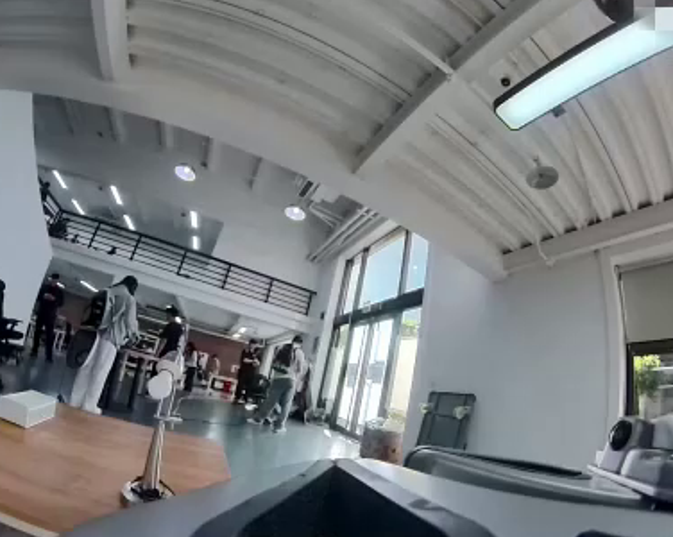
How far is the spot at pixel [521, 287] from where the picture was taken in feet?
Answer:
8.5 feet
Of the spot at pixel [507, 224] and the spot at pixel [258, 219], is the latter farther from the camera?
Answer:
yes
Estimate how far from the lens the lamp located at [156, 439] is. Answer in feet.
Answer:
1.8 feet
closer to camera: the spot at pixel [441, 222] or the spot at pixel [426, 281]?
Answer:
the spot at pixel [441, 222]
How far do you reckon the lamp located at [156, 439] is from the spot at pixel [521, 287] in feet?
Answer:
10.6 feet
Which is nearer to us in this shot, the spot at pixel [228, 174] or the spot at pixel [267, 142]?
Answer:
the spot at pixel [267, 142]
